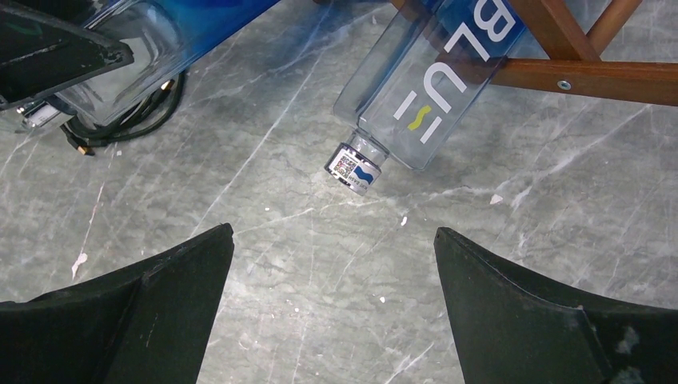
To reach the bottle at (x=436, y=56), the hand has to go right.
The axial distance from the jaws to the bottle at (x=436, y=56) is four inches.
